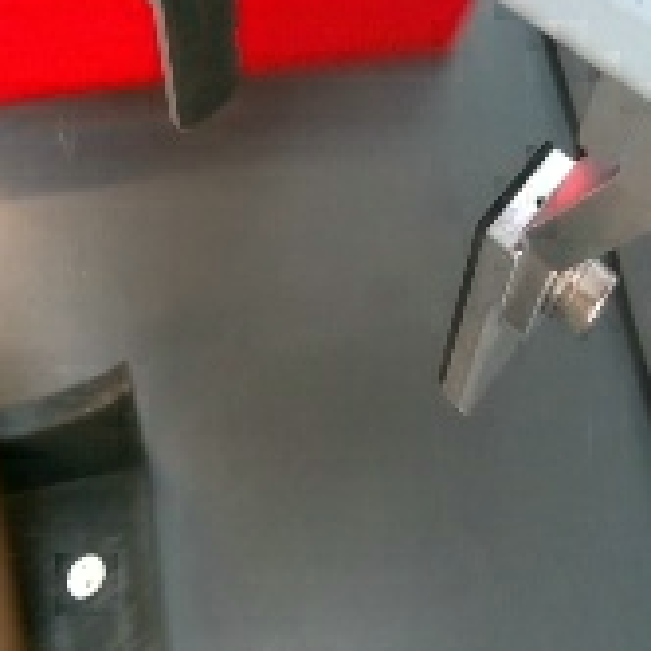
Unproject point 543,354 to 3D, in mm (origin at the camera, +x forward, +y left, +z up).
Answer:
(265, -93, -9)

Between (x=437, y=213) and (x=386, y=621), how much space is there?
0.431ft

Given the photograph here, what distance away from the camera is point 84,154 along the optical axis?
0.25m

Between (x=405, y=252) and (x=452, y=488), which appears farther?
(x=405, y=252)

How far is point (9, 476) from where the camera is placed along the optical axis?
18.0 cm

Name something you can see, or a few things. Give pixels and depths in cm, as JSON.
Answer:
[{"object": "board", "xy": [315, 9], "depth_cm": 25.6}, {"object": "fixture", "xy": [72, 601], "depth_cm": 19.4}]

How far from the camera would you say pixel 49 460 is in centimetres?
17.9

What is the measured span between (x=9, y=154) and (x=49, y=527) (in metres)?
0.12

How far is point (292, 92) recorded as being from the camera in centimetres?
27.5

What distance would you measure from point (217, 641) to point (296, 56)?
18.6cm

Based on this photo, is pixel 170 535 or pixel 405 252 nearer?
pixel 170 535

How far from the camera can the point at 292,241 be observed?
0.26 m

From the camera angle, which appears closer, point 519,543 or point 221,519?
point 221,519

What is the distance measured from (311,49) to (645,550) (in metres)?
0.21

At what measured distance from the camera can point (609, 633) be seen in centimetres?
23.8

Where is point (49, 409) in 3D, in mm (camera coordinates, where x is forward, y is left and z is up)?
(155, 72, -16)

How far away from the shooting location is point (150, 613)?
0.20 metres

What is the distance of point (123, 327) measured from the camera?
0.23 meters
